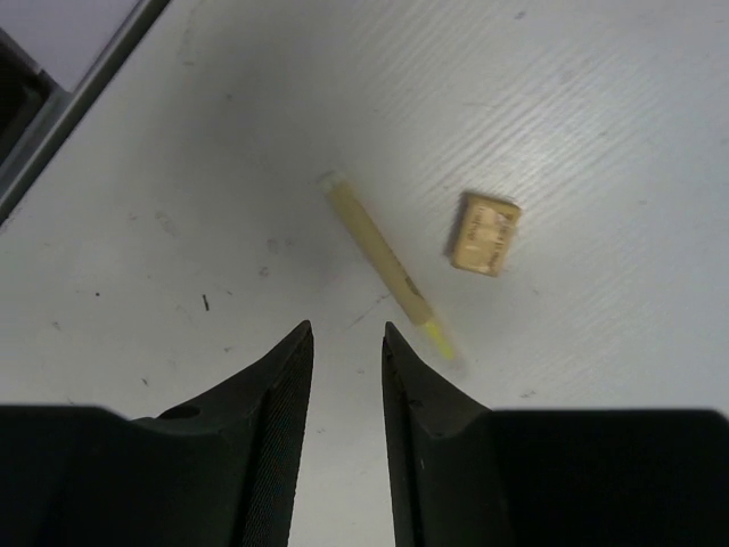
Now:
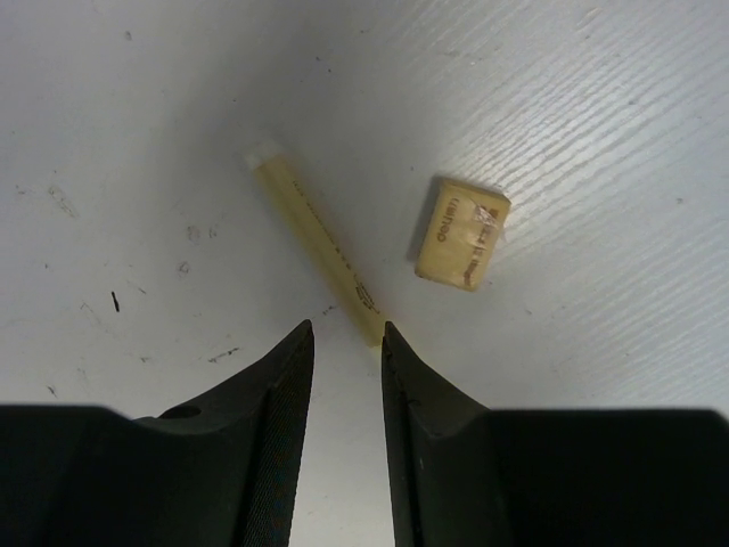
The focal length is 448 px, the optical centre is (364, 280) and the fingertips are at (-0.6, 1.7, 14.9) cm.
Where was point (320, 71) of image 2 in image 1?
[377, 119]
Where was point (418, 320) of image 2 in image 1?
[453, 302]
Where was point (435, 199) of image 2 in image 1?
[465, 209]
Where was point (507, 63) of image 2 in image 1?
[512, 109]
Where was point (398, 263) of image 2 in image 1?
[438, 258]
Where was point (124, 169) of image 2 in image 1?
[219, 197]
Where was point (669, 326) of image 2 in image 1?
[640, 297]
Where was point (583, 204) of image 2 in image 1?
[573, 208]
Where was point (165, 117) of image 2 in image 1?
[255, 157]
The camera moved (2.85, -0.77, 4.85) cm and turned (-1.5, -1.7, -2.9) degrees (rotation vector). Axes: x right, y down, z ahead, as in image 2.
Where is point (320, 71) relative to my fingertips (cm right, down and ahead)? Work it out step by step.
Match in image 1: (377, 119)
Lens distortion: small
Corrected for the turn = (377, 119) rotated by (1.5, 1.7, 2.9) degrees = (399, 107)
Disparity in x = 399 − 320 = 79 px
Pixels from centre = 399 − 364 = 35 px
Depth = (focal length × move right − pixels from centre × move ahead) ÷ disparity = (448 × 2.85 − 35 × 4.85) ÷ 79 = (1276.8 − 169.75) ÷ 79 = 1107.05 ÷ 79 = 14.0 cm
Right of the camera = (x − centre x) × depth ÷ focal length = (320 − 364) × 14.0 ÷ 448 = -1.4 cm
Down from the camera = (y − centre y) × depth ÷ focal length = (71 − 280) × 14.0 ÷ 448 = -6.5 cm
Offset = (right, down, depth) − fingertips = (-1.4, -6.5, 14.0) − (-0.6, 1.7, 14.9) = (-0.8, -8.2, -0.9) cm
Between the fingers? no
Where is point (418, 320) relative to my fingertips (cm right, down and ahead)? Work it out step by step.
Match in image 1: (453, 302)
Lens distortion: small
Corrected for the turn = (453, 302) rotated by (1.5, 1.7, 2.9) degrees = (466, 295)
Disparity in x = 466 − 418 = 48 px
Pixels from centre = 466 − 364 = 102 px
Depth = (focal length × move right − pixels from centre × move ahead) ÷ disparity = (448 × 2.85 − 102 × 4.85) ÷ 48 = (1276.8 − 494.7) ÷ 48 = 782.1 ÷ 48 = 16.3 cm
Right of the camera = (x − centre x) × depth ÷ focal length = (418 − 364) × 16.3 ÷ 448 = 2.0 cm
Down from the camera = (y − centre y) × depth ÷ focal length = (320 − 280) × 16.3 ÷ 448 = 1.5 cm
Offset = (right, down, depth) − fingertips = (2.0, 1.5, 16.3) − (-0.6, 1.7, 14.9) = (2.6, -0.2, 1.4) cm
Between the fingers? maybe
